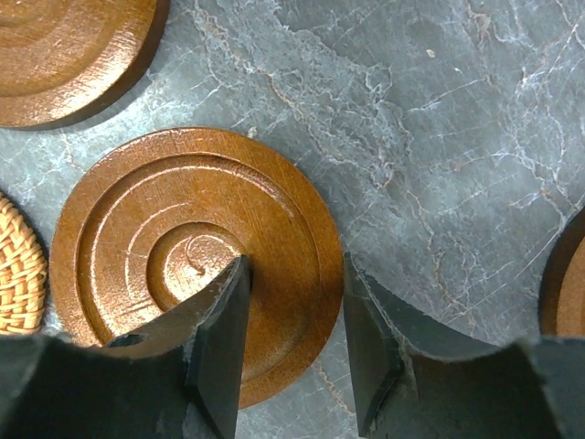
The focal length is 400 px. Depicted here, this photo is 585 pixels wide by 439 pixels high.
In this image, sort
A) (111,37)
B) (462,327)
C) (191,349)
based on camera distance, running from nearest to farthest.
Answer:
(191,349) < (111,37) < (462,327)

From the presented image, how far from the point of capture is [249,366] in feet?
0.50

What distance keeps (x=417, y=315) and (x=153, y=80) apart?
4.95 inches

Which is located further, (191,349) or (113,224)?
(113,224)

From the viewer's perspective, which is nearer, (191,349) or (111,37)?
(191,349)

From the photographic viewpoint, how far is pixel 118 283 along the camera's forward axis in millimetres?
150

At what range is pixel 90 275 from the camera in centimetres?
15.1

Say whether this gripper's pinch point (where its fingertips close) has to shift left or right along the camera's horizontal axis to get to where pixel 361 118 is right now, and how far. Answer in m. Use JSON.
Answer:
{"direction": "right", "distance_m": 0.025}

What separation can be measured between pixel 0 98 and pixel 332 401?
0.17 metres

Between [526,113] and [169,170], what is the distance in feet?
0.45

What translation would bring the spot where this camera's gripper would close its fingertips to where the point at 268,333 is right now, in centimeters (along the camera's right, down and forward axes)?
(-1.1, 2.6, 0.2)

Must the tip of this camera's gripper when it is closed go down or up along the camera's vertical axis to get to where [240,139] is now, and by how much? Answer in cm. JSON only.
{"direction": "up", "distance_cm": 4.6}

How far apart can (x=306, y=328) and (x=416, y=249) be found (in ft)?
0.18

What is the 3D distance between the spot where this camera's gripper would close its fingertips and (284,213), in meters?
0.02

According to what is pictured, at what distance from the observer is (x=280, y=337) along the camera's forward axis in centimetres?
15.1

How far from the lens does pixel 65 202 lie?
0.511ft

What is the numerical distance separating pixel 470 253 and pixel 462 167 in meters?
0.04

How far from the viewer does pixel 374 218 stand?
0.512ft

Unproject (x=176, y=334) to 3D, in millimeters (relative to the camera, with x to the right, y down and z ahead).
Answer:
(-22, 22, 77)

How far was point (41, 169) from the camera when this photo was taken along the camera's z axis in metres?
0.15

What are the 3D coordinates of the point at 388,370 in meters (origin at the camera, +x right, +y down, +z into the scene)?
(0.017, 0.026, 0.068)

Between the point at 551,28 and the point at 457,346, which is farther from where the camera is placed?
the point at 551,28

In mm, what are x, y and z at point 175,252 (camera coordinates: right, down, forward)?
(-44, 13, 151)

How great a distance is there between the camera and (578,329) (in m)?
0.15

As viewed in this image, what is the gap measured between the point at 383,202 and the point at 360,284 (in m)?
0.05

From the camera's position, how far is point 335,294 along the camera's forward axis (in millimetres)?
148

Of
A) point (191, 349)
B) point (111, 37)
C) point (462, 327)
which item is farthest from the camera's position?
point (462, 327)
